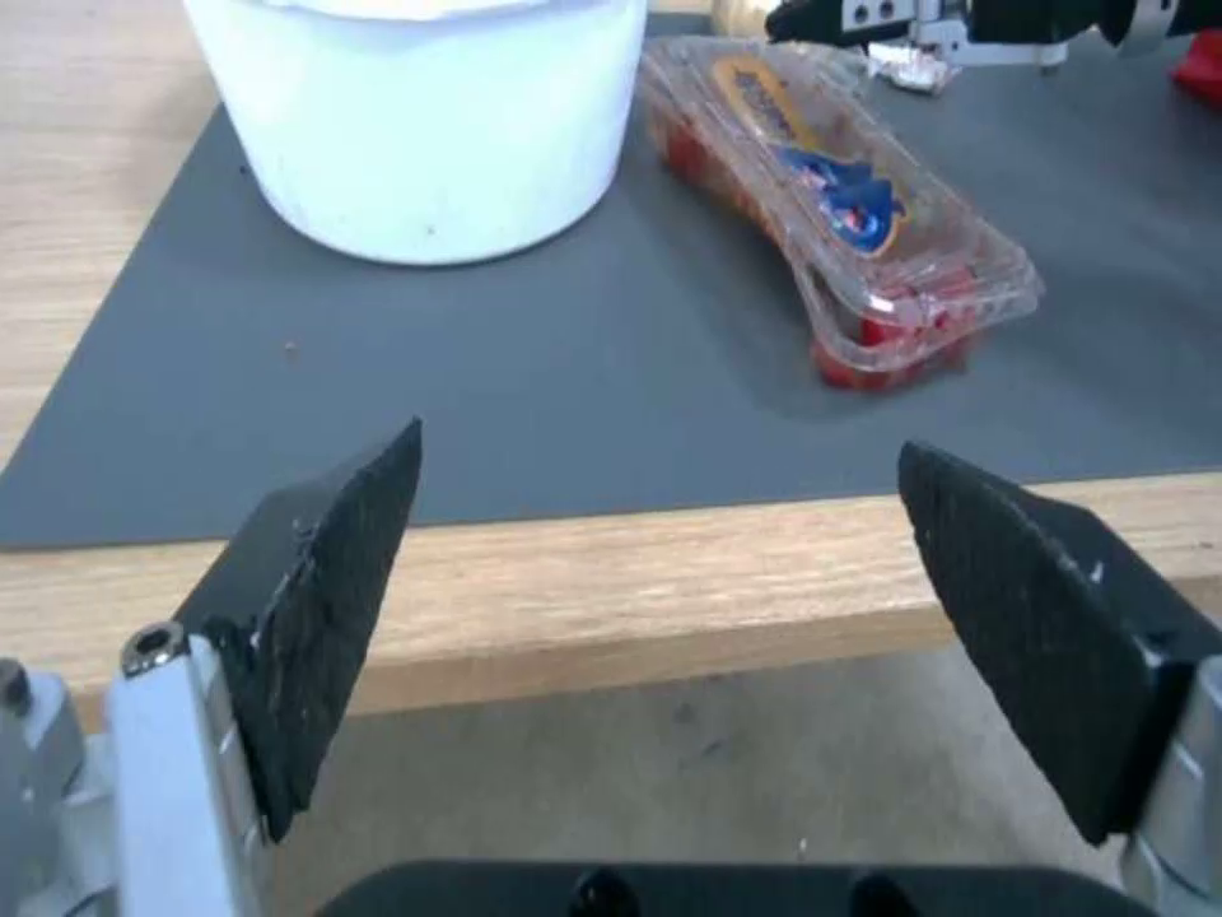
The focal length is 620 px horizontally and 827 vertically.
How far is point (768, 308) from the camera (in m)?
0.269
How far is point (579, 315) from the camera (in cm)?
25.8
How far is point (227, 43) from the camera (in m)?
0.213
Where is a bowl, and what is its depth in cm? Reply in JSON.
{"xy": [433, 126], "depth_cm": 22.6}
